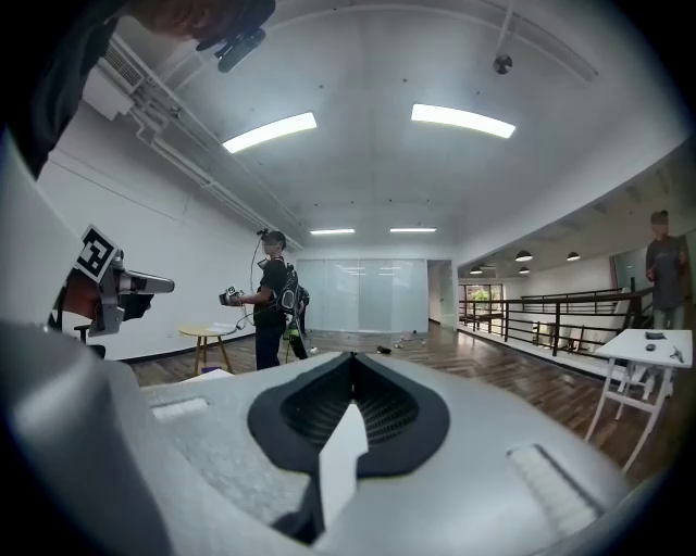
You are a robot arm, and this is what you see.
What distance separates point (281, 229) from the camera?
Roughly 4.06 m.
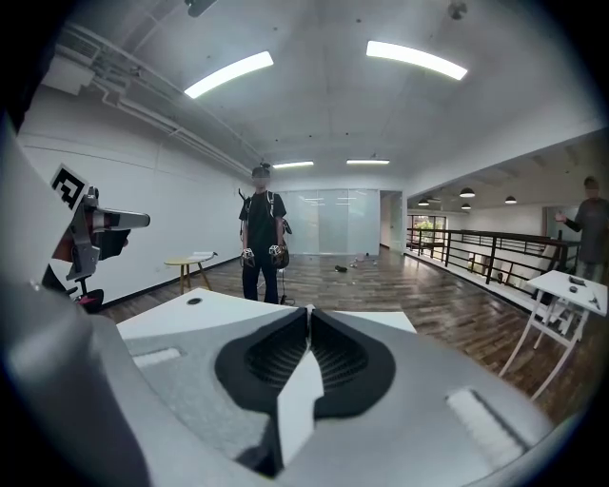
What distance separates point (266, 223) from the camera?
Roughly 1.28 m.
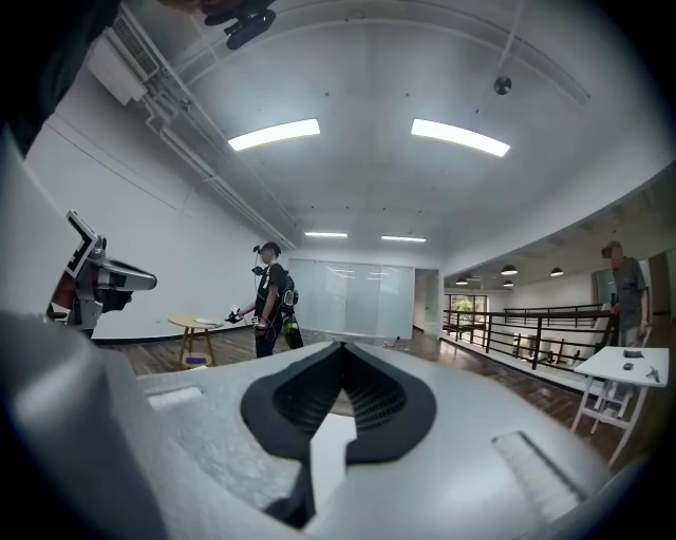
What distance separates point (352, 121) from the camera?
Roughly 1.75 m.
